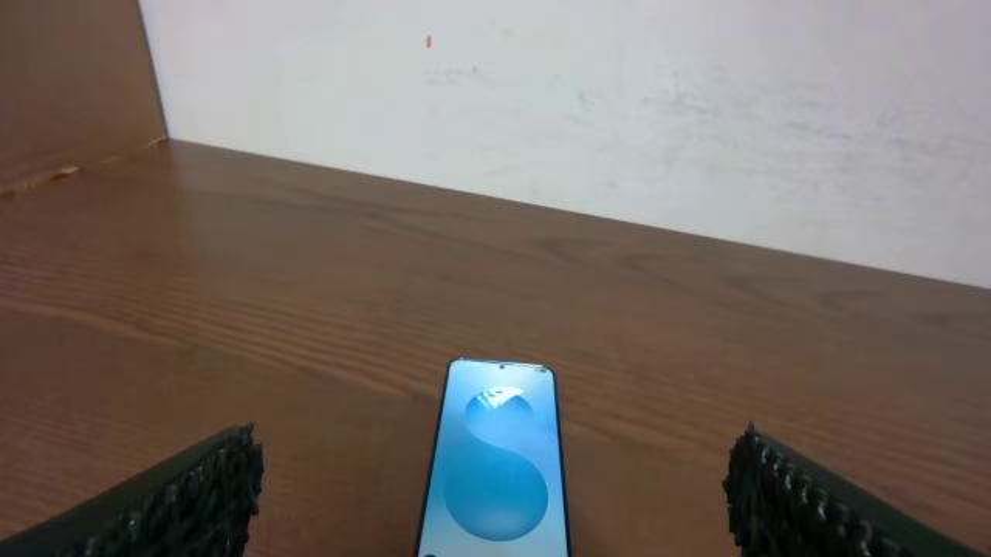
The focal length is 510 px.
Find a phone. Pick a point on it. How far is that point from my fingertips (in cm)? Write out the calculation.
Where the fingertips would meet: at (494, 457), depth ≈ 9.5 cm
Phone: at (493, 500), depth ≈ 26.2 cm
Ahead = object depth - fingertip depth = 26.2 - 9.5 = 16.7 cm
Right of the fingertips ≈ -0.2 cm
Down from the fingertips ≈ 8.2 cm
Total distance = sqrt(ahead^2 + right^2 + down^2) = sqrt(16.7^2 + (-0.2)^2 + 8.2^2) = 18.6 cm
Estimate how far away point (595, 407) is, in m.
0.340
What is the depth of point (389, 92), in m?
0.581
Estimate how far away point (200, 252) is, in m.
0.440
